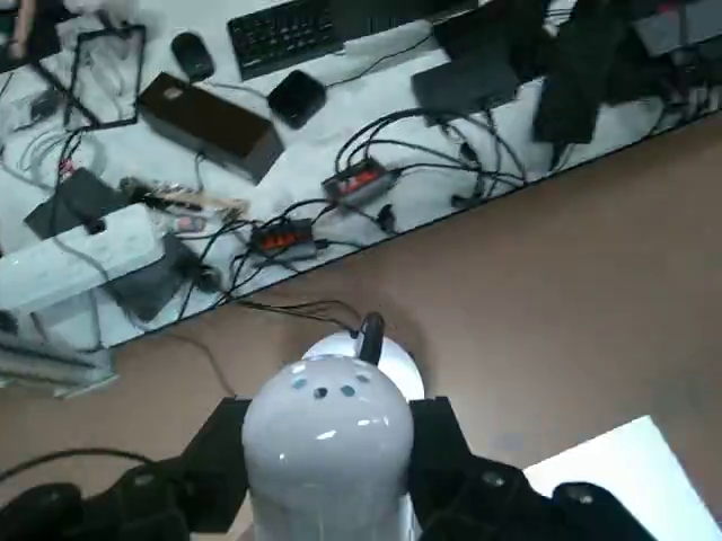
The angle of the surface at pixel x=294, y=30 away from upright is 80 degrees.
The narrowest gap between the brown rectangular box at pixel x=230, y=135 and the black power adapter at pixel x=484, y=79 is 21.9 cm.
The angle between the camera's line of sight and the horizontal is 69 degrees.
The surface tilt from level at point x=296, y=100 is 3 degrees.
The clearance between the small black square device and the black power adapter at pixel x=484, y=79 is 13.5 cm.
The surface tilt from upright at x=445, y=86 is 86 degrees.
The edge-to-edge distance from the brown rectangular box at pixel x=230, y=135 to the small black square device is 3.3 cm.
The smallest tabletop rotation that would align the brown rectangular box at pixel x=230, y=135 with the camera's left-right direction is 31 degrees.
